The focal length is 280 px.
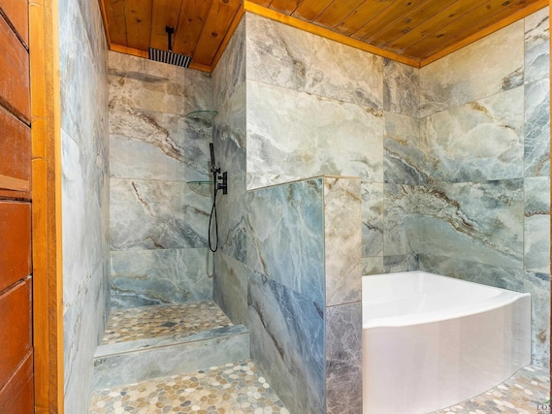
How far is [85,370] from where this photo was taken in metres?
1.26

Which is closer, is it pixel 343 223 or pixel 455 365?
pixel 343 223

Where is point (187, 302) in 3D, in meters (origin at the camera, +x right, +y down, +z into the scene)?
(-0.79, 0.85, 2.51)

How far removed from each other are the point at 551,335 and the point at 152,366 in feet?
5.75

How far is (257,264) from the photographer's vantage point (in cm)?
170

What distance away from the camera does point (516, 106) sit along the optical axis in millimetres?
1865

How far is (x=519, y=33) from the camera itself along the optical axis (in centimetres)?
186

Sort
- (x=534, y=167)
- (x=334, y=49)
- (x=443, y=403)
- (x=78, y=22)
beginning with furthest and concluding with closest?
(x=334, y=49), (x=534, y=167), (x=443, y=403), (x=78, y=22)

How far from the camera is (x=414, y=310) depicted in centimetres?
218

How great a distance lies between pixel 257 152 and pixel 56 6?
117cm

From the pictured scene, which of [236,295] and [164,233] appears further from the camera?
[164,233]

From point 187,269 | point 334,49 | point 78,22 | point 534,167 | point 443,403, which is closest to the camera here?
point 78,22

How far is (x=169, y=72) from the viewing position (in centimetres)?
246

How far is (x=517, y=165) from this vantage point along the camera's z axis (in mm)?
1865

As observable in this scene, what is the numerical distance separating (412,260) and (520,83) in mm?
1471

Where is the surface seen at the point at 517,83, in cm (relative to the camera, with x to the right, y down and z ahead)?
(157, -80, 186)

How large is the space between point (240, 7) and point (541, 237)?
7.80 ft

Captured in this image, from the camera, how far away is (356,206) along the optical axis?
46.4 inches

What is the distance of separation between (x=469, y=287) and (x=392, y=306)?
535 millimetres

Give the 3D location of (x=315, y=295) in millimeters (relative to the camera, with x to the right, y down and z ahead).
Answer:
(163, 363, 1161)

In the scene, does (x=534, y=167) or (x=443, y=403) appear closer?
(x=443, y=403)

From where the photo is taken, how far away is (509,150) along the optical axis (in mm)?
1901

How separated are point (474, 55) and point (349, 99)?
0.95m
